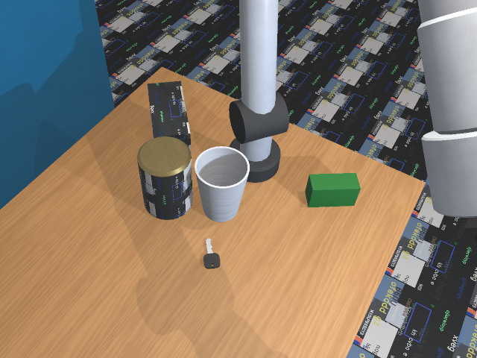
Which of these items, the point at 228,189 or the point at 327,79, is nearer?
the point at 228,189

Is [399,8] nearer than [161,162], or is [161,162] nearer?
[161,162]

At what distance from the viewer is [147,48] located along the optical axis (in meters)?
1.994

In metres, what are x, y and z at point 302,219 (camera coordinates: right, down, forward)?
(0.097, 0.062, 0.769)

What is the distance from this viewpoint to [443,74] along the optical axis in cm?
33.7

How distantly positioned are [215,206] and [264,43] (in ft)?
0.771

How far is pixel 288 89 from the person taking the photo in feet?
6.181

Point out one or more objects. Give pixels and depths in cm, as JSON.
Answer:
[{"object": "cup", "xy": [221, 174], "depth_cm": 75.8}, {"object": "box", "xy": [168, 111], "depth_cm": 79.7}]

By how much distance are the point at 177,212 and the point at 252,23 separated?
28.8cm

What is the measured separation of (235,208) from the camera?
29.12 inches

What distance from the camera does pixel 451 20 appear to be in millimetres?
325

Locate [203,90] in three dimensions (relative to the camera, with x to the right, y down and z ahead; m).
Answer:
(-0.066, -0.165, 0.943)

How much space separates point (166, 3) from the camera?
2203mm

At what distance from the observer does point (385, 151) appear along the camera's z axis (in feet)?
5.597

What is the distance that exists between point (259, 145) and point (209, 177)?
9.1cm

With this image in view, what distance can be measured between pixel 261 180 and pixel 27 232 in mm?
358

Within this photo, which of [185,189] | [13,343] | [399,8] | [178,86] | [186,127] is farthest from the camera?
[399,8]

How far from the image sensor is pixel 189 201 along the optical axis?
0.752 metres
